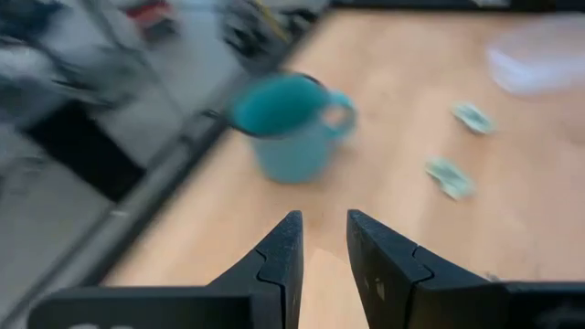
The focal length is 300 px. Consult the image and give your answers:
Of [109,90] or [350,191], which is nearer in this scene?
[350,191]

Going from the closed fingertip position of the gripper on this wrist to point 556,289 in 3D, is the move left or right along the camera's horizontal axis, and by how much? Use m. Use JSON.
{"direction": "right", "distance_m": 0.021}

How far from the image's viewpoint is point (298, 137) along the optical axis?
31.5 centimetres

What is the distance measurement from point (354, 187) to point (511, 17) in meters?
0.465

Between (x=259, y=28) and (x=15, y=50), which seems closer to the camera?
(x=259, y=28)

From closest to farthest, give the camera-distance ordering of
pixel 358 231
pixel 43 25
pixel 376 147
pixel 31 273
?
pixel 358 231 → pixel 376 147 → pixel 31 273 → pixel 43 25

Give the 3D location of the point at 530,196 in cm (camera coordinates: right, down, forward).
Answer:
(25.2, 3.1, 31.2)

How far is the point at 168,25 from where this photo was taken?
2756 millimetres

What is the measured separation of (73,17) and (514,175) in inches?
139.22

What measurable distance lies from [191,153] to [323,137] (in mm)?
196

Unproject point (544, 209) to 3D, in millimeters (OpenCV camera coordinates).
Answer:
(256, 44, 301)

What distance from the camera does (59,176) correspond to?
1764 millimetres

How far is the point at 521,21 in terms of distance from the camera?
1.689ft

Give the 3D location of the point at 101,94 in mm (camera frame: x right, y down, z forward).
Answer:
(-1473, -551, 2228)

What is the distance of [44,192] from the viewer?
5.587 ft

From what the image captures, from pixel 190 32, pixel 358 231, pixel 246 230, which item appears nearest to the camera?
pixel 358 231

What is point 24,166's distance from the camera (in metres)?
1.903

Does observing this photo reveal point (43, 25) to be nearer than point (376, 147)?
No

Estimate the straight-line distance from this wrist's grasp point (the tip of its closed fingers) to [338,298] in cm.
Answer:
20.6

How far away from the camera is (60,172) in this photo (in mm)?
1793

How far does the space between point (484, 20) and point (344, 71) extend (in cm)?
28.3

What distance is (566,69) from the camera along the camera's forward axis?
0.395 meters

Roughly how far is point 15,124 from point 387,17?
4.766 feet

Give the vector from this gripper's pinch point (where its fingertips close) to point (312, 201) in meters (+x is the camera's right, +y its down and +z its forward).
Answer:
(0.011, 0.023, 0.249)

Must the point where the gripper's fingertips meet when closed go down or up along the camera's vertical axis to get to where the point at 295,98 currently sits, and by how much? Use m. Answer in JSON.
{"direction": "up", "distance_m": 0.107}

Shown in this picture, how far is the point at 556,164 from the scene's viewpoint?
330 millimetres

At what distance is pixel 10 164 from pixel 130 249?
7.633ft
